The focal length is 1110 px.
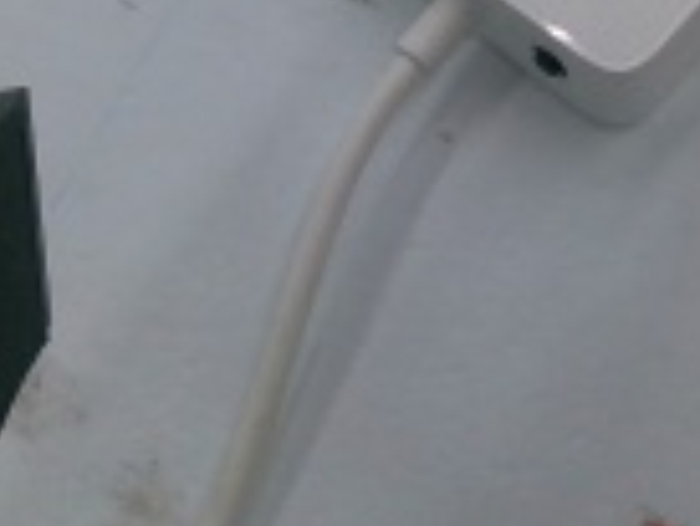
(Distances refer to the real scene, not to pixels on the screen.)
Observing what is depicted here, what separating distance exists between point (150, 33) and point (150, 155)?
0.032 meters

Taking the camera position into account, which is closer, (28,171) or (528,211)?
(28,171)

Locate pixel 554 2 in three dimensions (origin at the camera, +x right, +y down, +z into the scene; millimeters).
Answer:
(40, -51, 215)

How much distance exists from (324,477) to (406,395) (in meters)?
0.023

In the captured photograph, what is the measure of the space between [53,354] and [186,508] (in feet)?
0.152

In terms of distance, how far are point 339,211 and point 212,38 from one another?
0.058 meters

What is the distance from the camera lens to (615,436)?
22.1cm

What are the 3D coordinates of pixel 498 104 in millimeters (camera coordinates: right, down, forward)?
(33, -35, 243)

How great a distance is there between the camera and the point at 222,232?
0.819ft

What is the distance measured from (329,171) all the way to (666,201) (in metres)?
0.071

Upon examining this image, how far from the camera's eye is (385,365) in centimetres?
23.4

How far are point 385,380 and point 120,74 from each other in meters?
0.099

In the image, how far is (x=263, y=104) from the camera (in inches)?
10.06

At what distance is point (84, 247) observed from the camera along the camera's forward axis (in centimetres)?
25.6

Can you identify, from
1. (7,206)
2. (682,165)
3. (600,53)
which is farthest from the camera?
(682,165)

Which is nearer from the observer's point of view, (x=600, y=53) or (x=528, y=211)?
(x=600, y=53)

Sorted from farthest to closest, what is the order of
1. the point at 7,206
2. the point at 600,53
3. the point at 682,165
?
the point at 682,165 > the point at 600,53 > the point at 7,206

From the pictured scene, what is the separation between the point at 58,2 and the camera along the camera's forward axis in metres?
0.275

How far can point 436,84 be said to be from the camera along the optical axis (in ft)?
0.813

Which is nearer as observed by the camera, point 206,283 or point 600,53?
point 600,53

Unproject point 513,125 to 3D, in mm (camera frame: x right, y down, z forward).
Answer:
(36, -30, 242)

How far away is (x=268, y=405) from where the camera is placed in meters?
0.233

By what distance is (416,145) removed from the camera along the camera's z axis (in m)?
0.245
